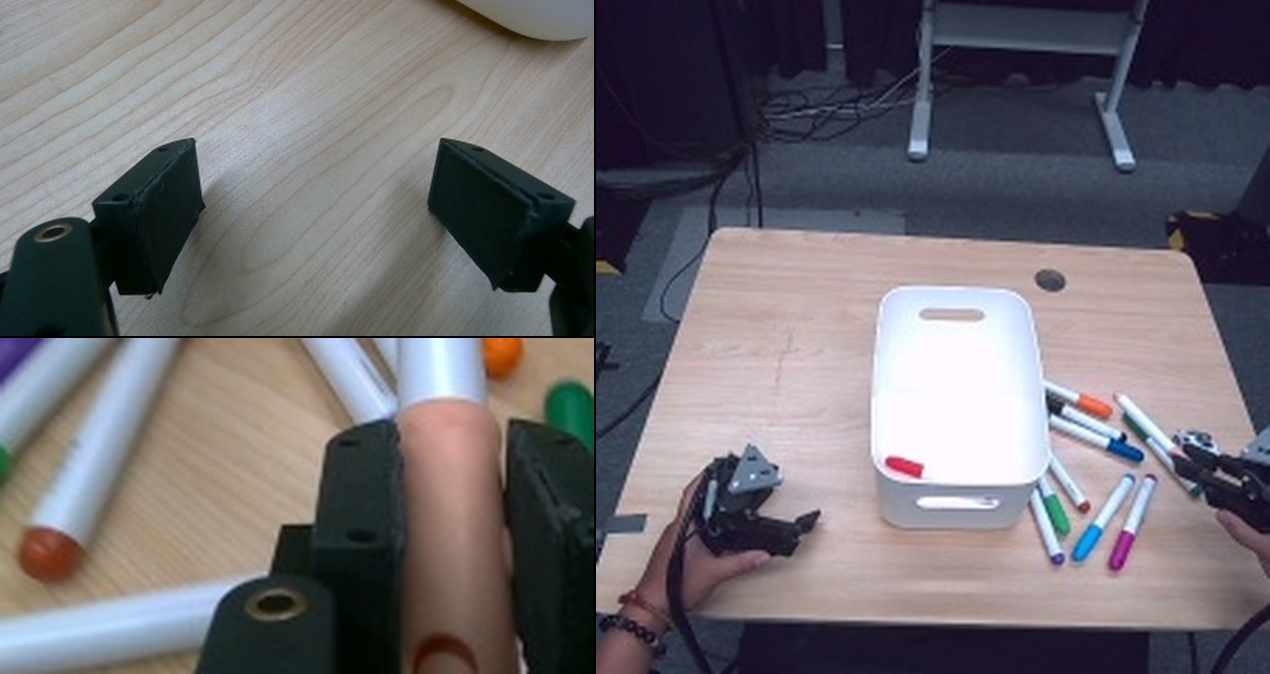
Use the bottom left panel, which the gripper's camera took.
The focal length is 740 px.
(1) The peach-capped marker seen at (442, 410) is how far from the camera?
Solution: 99 millimeters
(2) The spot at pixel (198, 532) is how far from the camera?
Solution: 208 millimeters
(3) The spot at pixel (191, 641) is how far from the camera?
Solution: 183 millimeters
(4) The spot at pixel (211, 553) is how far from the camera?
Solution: 205 millimeters
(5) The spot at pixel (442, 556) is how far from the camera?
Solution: 88 millimeters
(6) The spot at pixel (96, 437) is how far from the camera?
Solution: 210 millimeters
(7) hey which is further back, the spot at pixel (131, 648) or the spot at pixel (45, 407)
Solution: The spot at pixel (45, 407)
